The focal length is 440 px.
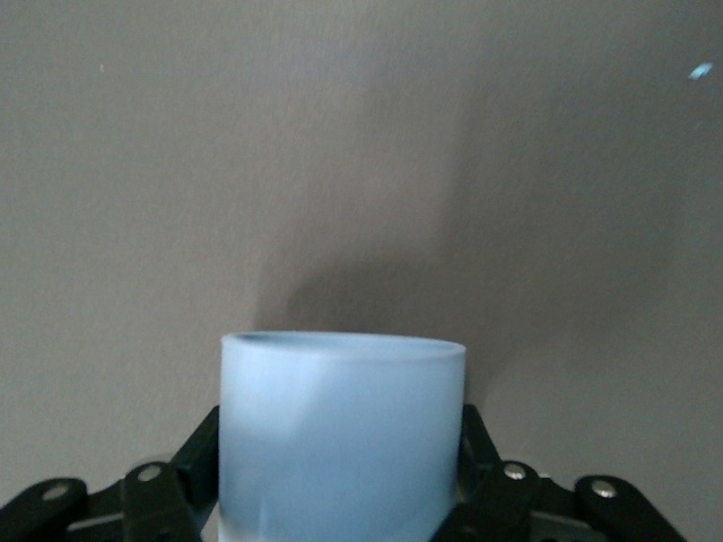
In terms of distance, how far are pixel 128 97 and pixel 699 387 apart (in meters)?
0.27

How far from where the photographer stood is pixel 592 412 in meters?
0.18

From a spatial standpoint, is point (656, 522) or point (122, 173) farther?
point (122, 173)

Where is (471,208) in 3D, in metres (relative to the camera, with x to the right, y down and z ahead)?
(0.044, -0.026, 0.179)

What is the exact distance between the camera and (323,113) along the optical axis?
178 millimetres

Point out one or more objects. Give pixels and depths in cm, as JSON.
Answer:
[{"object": "small pale-blue tapered plastic cup", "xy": [341, 435], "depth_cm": 10.8}]

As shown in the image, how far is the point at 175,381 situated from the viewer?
18.4 centimetres

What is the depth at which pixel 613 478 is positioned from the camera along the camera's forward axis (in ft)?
0.34

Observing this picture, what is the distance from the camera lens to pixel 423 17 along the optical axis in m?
0.18

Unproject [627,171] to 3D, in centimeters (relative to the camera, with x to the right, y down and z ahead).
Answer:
(10.7, -4.1, 17.7)

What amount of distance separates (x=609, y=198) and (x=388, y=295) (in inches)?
3.89

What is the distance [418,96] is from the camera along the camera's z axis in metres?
0.18

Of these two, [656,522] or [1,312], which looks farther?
[1,312]

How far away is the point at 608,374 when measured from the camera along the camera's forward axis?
0.18 m

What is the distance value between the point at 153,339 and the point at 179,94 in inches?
4.04

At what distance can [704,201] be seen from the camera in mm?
177

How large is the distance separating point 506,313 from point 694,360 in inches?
3.16
